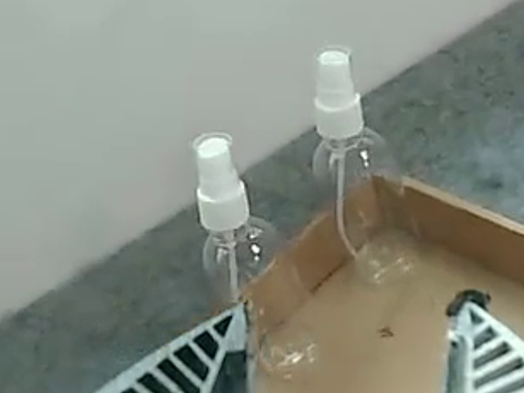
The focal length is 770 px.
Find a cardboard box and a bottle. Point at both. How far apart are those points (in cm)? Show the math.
Cardboard box: at (378, 378), depth ~ 39.4 cm
Bottle: at (354, 156), depth ~ 38.6 cm
Difference across the image ~ 11.4 cm
Depth difference = 39.4 - 38.6 = 0.8 cm
Straight-line distance = sqrt(difference across the image**2 + depth difference**2) = sqrt(11.4**2 + 0.8**2) = 11.4 cm
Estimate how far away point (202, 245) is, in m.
0.512
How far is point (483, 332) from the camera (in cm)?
11.8
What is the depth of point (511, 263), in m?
0.399
